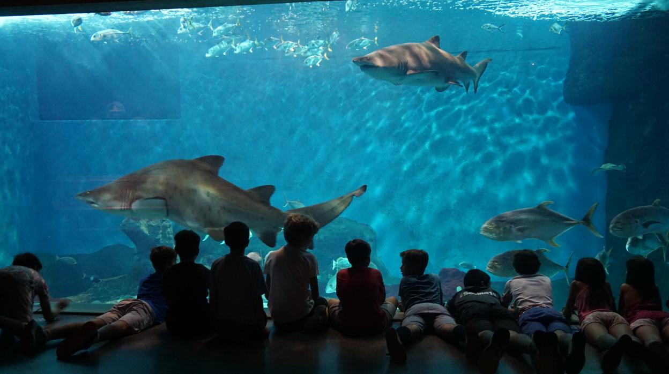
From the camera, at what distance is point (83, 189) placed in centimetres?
424

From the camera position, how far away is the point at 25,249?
17.8 m

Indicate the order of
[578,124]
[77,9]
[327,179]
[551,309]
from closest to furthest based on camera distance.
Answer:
1. [551,309]
2. [77,9]
3. [578,124]
4. [327,179]

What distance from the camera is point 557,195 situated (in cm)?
1638

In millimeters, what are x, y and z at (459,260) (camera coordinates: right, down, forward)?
(5735, 3392, 18203)

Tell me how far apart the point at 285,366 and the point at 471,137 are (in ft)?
57.4

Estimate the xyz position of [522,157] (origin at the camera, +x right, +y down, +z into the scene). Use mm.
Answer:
(8238, -1281, 17344)

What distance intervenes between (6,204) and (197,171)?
19.6 metres

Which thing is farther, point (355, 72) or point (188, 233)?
point (355, 72)

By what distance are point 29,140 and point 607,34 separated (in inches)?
966

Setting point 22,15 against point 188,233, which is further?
point 22,15

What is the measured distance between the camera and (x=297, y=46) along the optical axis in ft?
46.5

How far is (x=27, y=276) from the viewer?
3.03 metres

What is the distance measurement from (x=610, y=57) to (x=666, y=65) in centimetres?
140

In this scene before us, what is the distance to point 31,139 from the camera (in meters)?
18.8

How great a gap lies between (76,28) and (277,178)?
480 inches

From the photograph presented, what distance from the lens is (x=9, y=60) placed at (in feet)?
67.9

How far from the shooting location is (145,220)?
13430mm

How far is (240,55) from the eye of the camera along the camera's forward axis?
80.4 ft

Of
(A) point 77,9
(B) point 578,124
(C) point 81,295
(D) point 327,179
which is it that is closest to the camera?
(A) point 77,9

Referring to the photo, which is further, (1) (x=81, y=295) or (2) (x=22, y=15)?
(1) (x=81, y=295)

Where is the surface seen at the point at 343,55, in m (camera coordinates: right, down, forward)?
(0.47, -6.96, 20.91)

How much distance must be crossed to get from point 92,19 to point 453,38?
18236 millimetres
